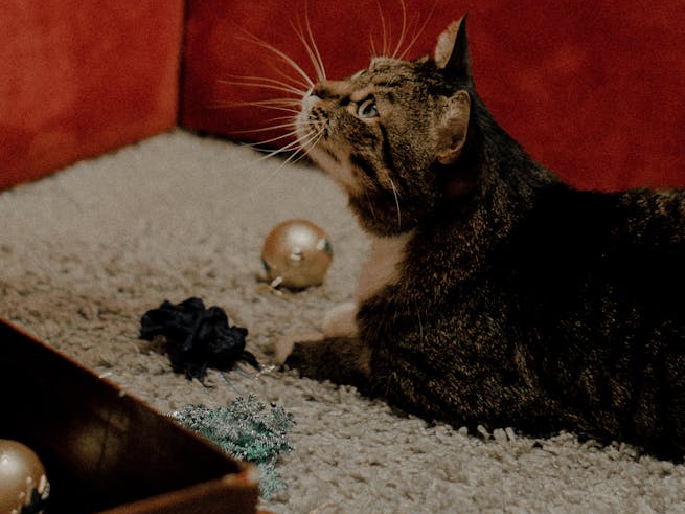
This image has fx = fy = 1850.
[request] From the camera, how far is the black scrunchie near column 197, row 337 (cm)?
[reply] It's about 117.4 centimetres away.
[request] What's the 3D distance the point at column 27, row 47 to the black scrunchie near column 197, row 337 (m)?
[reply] Just about 0.318 metres.
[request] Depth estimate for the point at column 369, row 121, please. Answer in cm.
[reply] About 118.8 centimetres.
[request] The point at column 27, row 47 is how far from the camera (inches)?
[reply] Estimated at 54.8 inches.
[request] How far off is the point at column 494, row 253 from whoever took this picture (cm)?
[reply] Looks like 114.3 centimetres.
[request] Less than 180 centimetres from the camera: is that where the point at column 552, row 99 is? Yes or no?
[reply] Yes.
